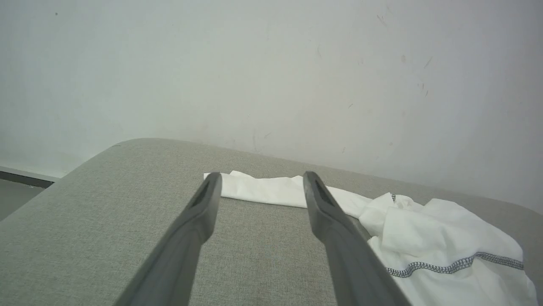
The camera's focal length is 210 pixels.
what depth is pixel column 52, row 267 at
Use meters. Around 0.188 meters.
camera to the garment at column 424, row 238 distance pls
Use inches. Around 7.9 inches.
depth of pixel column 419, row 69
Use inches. It's about 19.6 inches away.
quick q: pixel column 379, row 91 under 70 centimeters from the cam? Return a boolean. true
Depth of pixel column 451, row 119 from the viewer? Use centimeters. Estimated at 55.2 centimeters.
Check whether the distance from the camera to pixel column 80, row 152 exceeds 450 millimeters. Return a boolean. true
